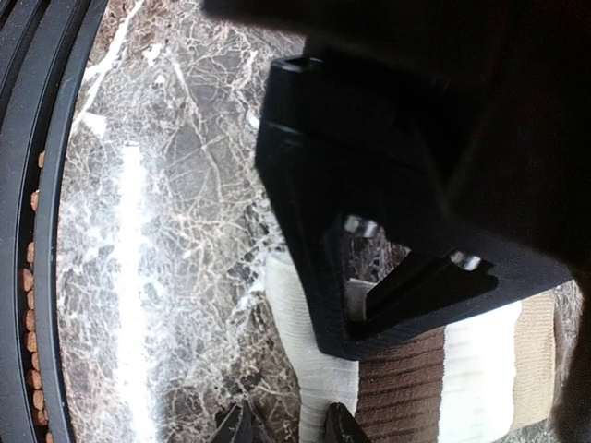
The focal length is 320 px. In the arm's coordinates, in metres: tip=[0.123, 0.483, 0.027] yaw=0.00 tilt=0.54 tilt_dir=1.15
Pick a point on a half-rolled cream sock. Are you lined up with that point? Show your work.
Half-rolled cream sock: at (327, 378)
Where the gripper would land: (283, 321)
Offset right in the image ≈ 0.012 m
Offset up in the image ≈ -0.019 m
Image right, in the arm's axes = (cos(yaw), sin(yaw)) = (cos(0.00), sin(0.00)) = (1.000, 0.000)
Image up, in the arm's axes = (-sin(yaw), cos(yaw)) = (0.000, 1.000)
Move = offset right · image right + offset up · image up = 0.012 · (1.000, 0.000) + (-0.019) · (0.000, 1.000) = (0.012, -0.019) m
New position = tip + move = (0.123, 0.483) + (0.012, -0.019) = (0.135, 0.464) m
Length of the move = √(0.012² + (-0.019)²) = 0.022 m
Lined up (within 0.02 m)? 0.022 ≥ 0.02, so no
